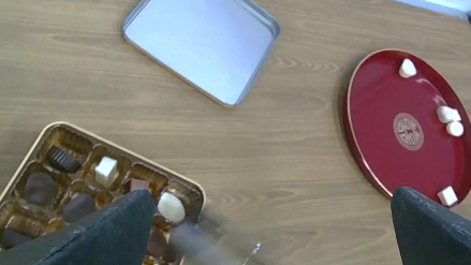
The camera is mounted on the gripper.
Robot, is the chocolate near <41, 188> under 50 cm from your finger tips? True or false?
true
